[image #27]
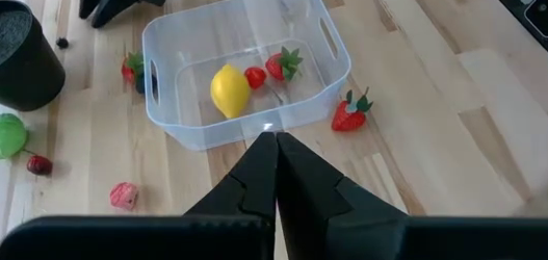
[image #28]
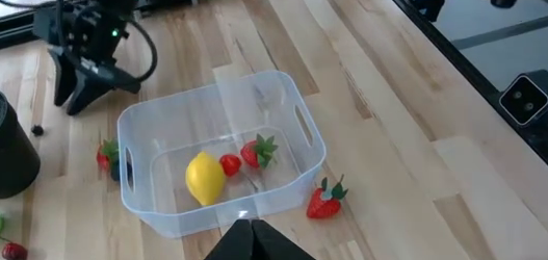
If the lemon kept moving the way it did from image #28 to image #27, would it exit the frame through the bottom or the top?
The top

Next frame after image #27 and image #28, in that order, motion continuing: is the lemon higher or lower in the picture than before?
Lower

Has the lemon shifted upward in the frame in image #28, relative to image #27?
No

